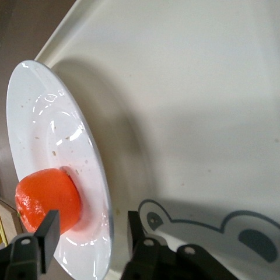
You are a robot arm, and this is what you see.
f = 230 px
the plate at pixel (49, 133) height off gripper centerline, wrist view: 56 mm up.
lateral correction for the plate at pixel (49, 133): 56 mm to the left.
